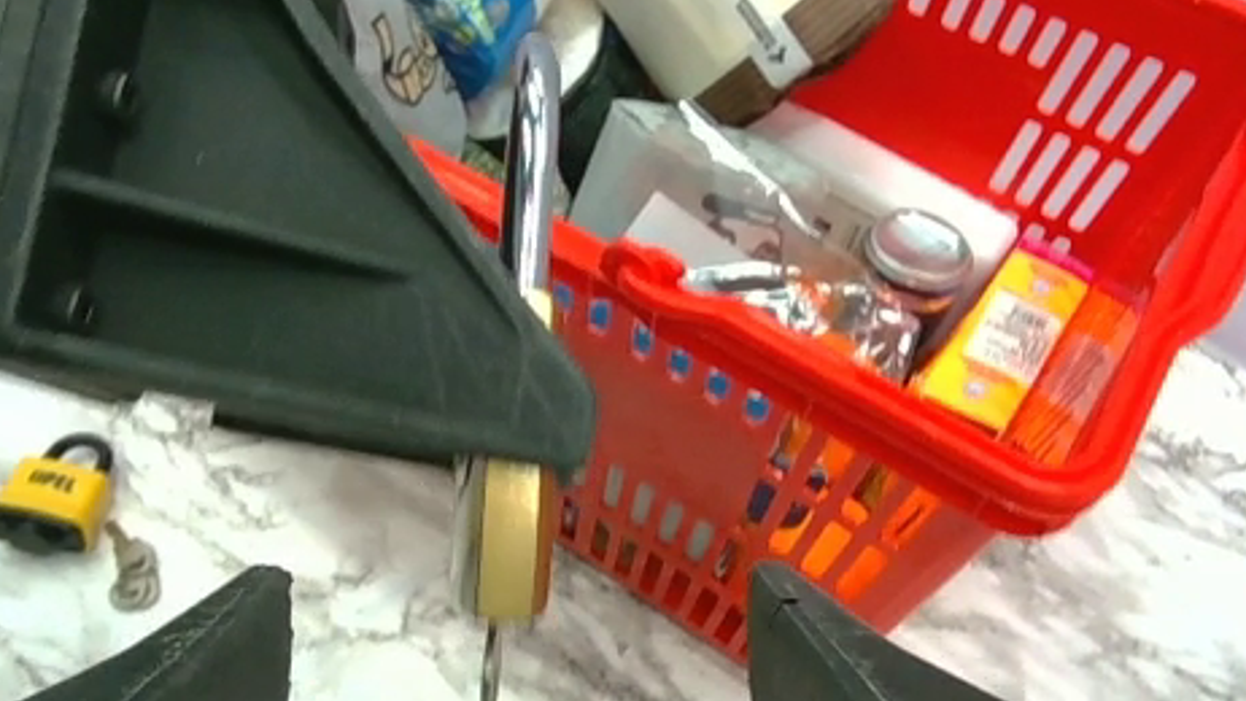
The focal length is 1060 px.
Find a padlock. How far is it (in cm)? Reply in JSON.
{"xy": [52, 508], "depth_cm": 50.0}
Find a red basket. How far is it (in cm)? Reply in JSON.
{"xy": [1101, 93], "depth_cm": 50.2}
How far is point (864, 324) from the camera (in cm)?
44.9
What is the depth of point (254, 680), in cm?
12.9
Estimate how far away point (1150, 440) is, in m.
0.62
